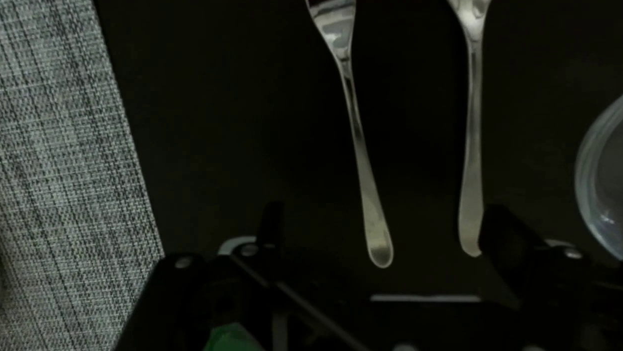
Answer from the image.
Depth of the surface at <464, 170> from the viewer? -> Roughly 18.5 centimetres from the viewpoint.
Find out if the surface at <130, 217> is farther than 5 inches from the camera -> Yes
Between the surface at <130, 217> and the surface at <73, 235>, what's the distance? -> Roughly 3.7 centimetres.
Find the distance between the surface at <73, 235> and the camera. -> I'd say 20.9 centimetres.
